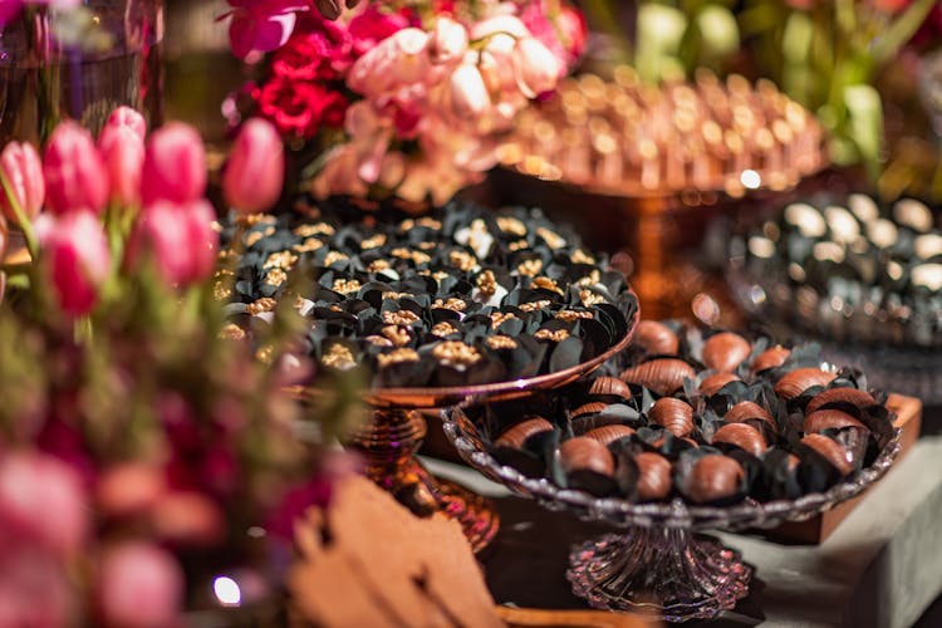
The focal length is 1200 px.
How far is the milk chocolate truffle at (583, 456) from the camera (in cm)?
73.0
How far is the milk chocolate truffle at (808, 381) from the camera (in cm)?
87.9
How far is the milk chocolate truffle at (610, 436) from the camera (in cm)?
78.4
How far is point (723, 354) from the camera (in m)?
0.953
